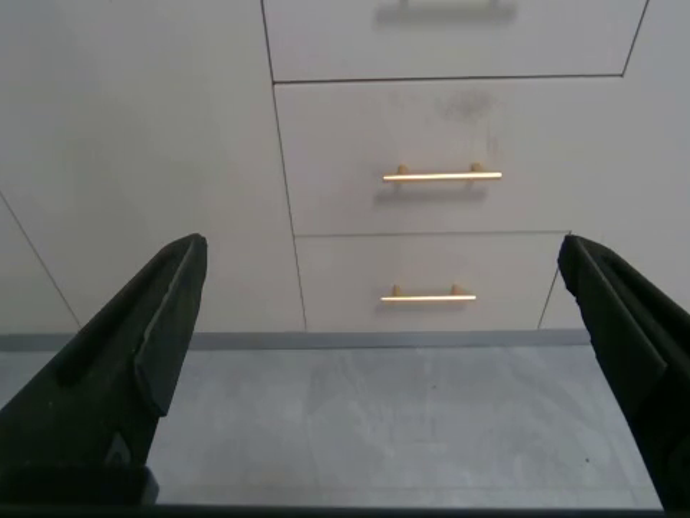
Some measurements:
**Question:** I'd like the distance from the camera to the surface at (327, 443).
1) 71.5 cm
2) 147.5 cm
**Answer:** 1

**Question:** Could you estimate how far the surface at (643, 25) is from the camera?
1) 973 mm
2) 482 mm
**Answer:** 2

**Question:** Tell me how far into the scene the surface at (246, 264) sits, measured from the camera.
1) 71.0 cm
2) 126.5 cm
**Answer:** 1

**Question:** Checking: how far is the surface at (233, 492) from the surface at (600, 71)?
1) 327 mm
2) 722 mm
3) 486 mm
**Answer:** 2

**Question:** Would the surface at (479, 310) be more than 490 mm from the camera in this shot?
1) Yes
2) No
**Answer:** 1

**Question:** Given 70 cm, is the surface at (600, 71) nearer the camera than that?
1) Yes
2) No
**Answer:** 1

